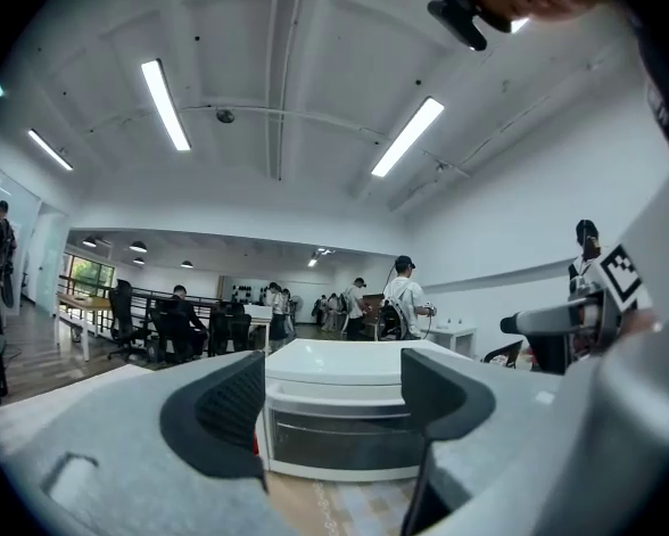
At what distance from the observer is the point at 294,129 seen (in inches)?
78.84

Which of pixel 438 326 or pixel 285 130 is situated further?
pixel 438 326

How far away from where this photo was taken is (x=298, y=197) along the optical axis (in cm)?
304.7

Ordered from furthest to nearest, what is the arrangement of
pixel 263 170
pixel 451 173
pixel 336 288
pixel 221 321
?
pixel 336 288 > pixel 263 170 > pixel 451 173 > pixel 221 321

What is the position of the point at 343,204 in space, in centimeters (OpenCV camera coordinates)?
(16.8, -127.2, 329.4)

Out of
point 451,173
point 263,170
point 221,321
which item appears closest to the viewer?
point 221,321

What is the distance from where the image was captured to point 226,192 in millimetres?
2652

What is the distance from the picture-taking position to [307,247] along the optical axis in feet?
10.251

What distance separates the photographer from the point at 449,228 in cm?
255.3

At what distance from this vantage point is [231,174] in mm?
2719

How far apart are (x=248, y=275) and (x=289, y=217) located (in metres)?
2.440

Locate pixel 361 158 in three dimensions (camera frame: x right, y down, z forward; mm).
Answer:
(442, -1828, 2566)

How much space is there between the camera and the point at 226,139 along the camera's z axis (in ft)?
6.974

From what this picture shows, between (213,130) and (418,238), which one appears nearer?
(213,130)

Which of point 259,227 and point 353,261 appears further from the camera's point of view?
point 353,261

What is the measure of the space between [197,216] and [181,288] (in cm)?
128.3

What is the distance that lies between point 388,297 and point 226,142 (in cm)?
334.8

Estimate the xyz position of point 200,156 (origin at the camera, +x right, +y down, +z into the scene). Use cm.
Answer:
(-245.2, -204.8, 234.7)

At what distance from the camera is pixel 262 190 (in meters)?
2.856

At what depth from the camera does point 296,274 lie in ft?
16.018

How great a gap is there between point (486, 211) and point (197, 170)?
4973mm

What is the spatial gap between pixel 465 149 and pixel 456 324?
2.715 meters

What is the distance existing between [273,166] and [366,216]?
2014 mm
